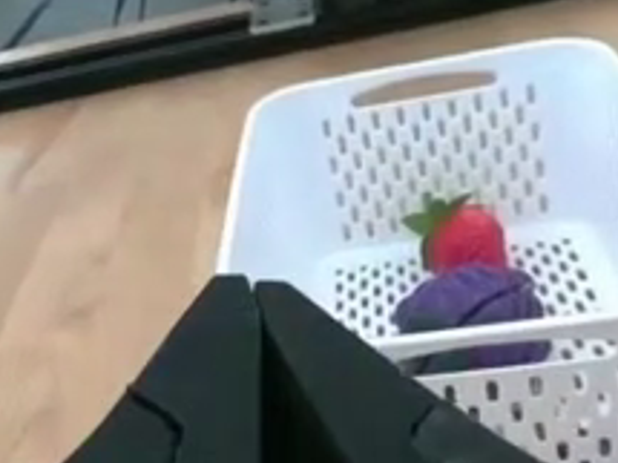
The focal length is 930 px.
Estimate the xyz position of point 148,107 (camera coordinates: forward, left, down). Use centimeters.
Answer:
(65.0, 11.5, -8.8)

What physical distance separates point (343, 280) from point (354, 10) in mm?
332

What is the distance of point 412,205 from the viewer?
0.419m

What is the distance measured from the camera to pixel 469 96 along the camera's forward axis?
400mm

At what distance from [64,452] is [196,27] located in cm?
45.7

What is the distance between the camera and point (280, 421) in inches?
3.54

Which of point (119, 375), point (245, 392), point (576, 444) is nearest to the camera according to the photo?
point (245, 392)

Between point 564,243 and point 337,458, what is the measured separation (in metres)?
0.355

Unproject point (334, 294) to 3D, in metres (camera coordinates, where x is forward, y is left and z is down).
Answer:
(0.403, -0.009, 0.026)

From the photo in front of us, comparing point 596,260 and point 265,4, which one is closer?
point 596,260

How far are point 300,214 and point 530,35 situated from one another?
29.5 cm

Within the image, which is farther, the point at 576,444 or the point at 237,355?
the point at 576,444

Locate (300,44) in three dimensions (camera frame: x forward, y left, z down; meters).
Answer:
(0.690, 0.008, -0.139)

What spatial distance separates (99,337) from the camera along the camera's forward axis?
0.416 m

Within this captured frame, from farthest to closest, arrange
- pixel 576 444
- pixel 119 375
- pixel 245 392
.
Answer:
pixel 119 375 > pixel 576 444 > pixel 245 392

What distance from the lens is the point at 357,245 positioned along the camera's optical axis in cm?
42.8

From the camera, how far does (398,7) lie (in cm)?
67.9

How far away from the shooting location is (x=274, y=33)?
26.88 inches

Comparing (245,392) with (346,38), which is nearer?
(245,392)

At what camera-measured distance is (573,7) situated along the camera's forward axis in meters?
0.662

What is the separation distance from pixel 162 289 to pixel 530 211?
170 millimetres

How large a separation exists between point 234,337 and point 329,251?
0.337 metres

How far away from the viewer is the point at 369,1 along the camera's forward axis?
689 mm
